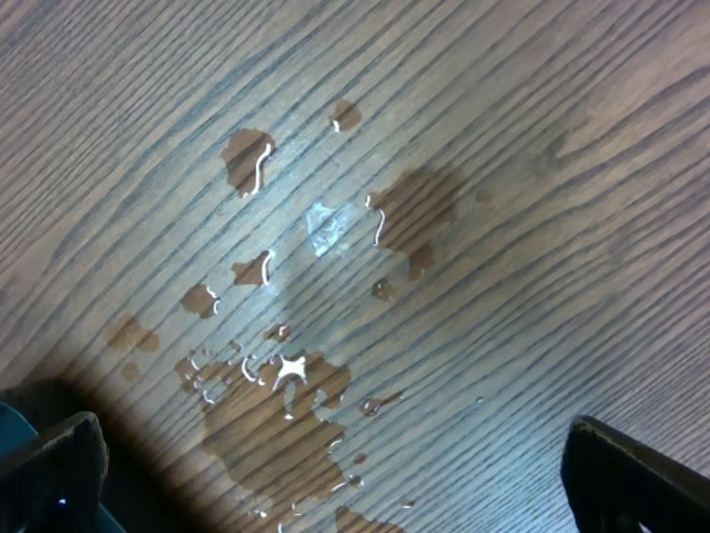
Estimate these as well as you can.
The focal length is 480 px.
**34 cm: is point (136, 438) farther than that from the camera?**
nope

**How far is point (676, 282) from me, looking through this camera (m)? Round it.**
0.22 m

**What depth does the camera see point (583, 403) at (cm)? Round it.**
23 cm

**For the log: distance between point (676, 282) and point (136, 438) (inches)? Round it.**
10 in

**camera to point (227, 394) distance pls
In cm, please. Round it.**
23 cm

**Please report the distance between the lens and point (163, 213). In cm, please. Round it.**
22 cm

